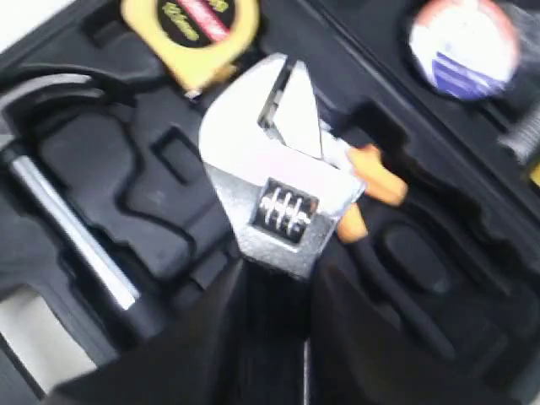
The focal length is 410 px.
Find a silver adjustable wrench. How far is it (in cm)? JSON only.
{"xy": [282, 176], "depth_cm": 10.9}
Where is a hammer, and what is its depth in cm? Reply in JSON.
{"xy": [143, 314], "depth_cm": 18.1}
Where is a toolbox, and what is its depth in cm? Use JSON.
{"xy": [452, 255], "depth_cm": 20.4}
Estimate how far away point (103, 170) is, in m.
0.19
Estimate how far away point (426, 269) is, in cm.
19.9
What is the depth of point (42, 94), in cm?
19.9
